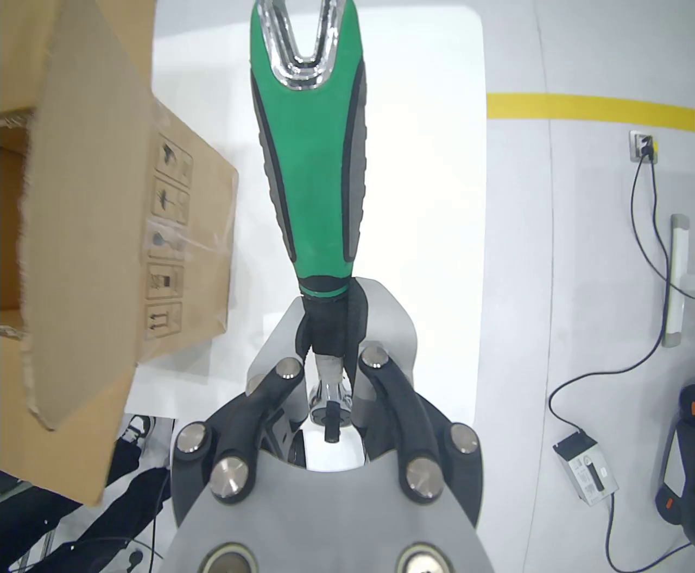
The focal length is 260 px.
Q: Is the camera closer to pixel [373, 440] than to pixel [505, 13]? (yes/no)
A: yes
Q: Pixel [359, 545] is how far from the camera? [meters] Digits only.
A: 0.050
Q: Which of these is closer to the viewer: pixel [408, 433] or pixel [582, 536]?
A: pixel [408, 433]
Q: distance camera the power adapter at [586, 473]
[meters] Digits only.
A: 0.813
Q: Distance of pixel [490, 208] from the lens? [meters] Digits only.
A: 0.925
